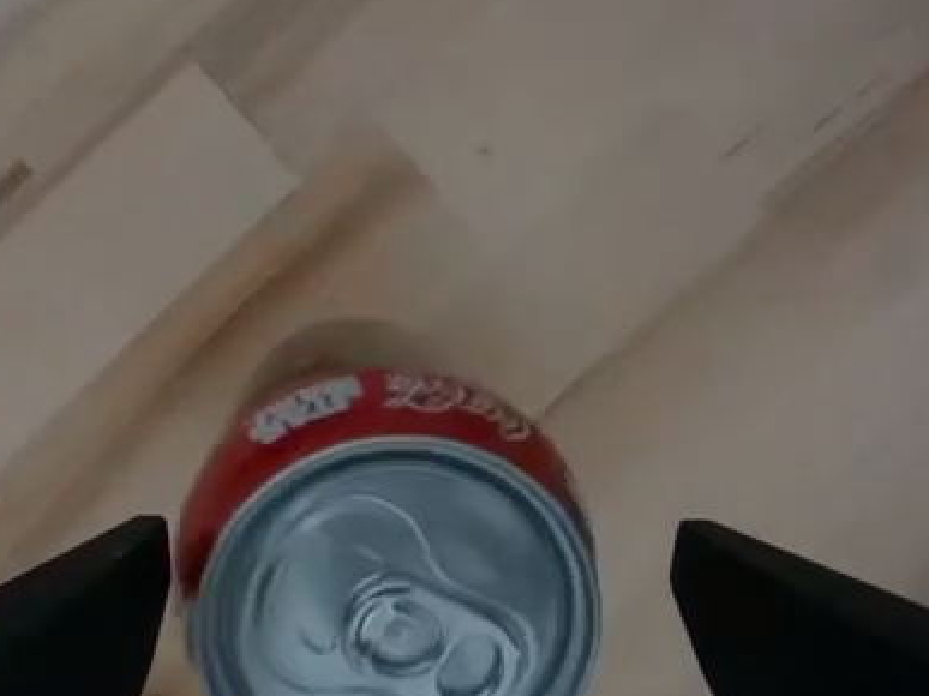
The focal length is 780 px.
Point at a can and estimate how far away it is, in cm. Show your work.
Position in the image: (387, 574)
Opposite edges: (182, 599), (590, 552)
Size in pixels = √((590 − 182)² + (599 − 552)²) = 411 px
Physical size ≈ 5.7 cm
Distance from the camera = focal length × physical size ÷ size in pixels = 780 × 5.7 ÷ 411 = 10.8 cm
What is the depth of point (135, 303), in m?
0.211
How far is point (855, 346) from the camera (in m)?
0.225
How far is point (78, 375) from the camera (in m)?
0.214
